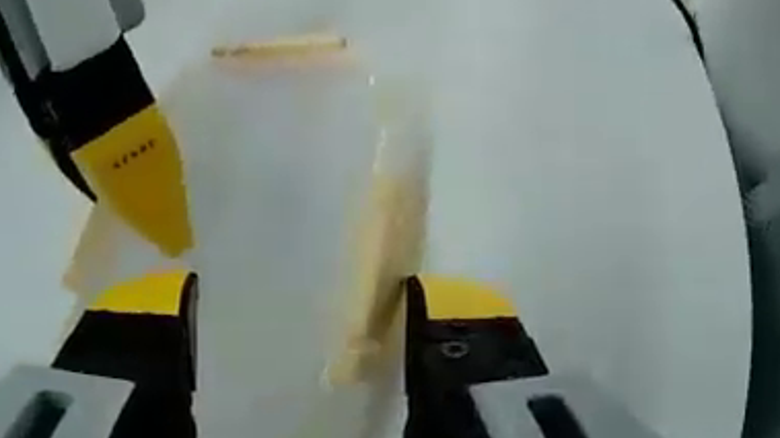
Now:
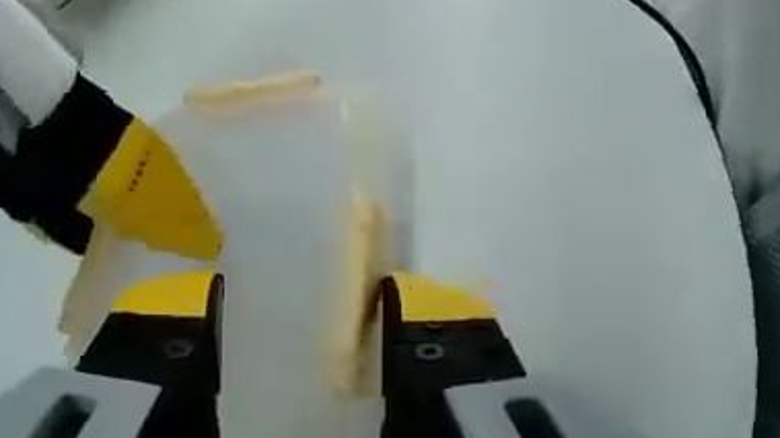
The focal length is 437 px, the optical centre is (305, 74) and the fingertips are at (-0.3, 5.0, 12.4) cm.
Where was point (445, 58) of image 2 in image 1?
[461, 25]
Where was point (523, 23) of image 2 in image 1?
out of view
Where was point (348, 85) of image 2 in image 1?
[369, 51]
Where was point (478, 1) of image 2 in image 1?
out of view
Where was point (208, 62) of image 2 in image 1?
[219, 20]
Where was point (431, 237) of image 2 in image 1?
[444, 215]
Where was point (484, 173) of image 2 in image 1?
[497, 149]
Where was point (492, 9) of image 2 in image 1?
out of view
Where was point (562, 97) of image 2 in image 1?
[575, 70]
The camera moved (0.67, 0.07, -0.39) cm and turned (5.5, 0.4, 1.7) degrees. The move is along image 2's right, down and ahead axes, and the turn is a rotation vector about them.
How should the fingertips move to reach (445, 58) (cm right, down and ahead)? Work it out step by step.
In image 1: (461, 25)
Lens distortion: too large to triangulate
Estimated depth ≈ 25.8 cm
Right of the camera ≈ 8.6 cm
Down from the camera ≈ -1.0 cm
From the fingertips = (right, down, depth) - fingertips = (8.6, -1.0, 25.8) - (-0.3, 5.0, 12.4) = (8.9, -6.0, 13.4) cm
Would closing now pinch that exact spot? no
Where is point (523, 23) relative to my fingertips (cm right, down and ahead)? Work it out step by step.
In image 1: out of view, so can't triangulate
Estimated depth ≈ 25.2 cm
Right of the camera ≈ 13.9 cm
Down from the camera ≈ -3.2 cm
From the fingertips = (right, down, depth) - fingertips = (13.9, -3.2, 25.2) - (-0.3, 5.0, 12.4) = (14.2, -8.2, 12.8) cm
Would closing now pinch that exact spot? no
